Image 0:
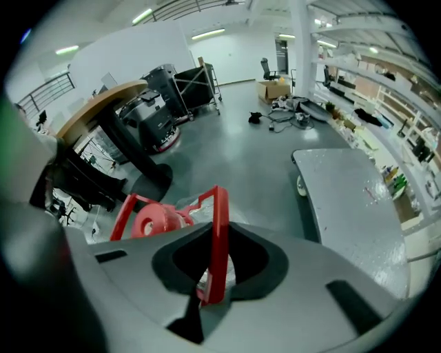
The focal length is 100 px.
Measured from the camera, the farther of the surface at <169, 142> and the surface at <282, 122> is the surface at <169, 142>.
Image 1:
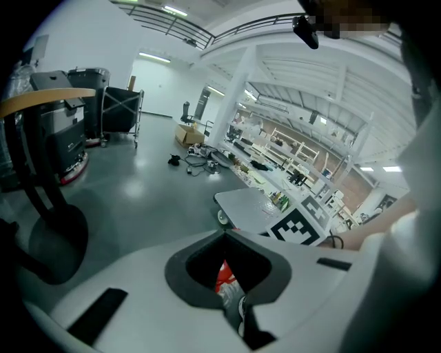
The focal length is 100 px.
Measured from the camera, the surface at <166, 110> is 4.026 m away.
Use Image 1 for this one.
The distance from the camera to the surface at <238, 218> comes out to 0.719 m.
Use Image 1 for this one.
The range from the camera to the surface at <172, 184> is 0.992 m.
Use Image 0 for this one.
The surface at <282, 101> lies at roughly 1.180 m from the camera.
